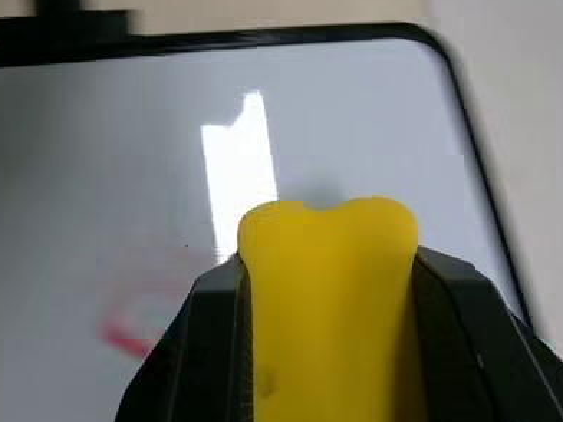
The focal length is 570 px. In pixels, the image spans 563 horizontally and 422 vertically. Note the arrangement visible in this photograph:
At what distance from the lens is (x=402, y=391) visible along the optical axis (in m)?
0.085

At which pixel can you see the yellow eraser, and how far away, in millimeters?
(326,355), 87 millimeters

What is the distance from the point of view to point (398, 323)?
90mm

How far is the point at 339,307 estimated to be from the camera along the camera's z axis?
0.091 metres

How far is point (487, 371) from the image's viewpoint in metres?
0.064

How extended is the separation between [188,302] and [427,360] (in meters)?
0.037

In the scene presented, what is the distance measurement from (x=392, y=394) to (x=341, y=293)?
17 mm

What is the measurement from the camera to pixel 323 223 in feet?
0.320

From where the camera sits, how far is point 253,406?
0.082 m

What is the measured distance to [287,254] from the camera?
9.4 cm

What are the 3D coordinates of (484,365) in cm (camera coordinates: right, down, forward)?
(2.3, 1.8, 6.5)

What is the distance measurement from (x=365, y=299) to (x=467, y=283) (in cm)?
1.7

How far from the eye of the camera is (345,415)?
8.3 centimetres

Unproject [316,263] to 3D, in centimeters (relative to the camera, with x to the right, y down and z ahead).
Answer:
(0.6, 0.9, 9.4)
